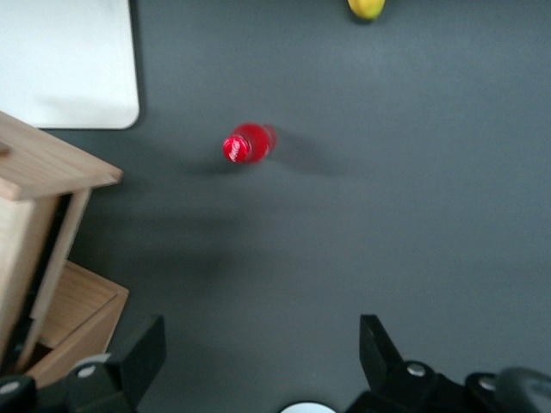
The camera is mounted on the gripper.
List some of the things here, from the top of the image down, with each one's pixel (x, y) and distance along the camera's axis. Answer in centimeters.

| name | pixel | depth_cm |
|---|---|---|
| white tray | [65, 64] | 51.6 |
| red bottle | [249, 142] | 40.0 |
| wooden box | [46, 181] | 29.7 |

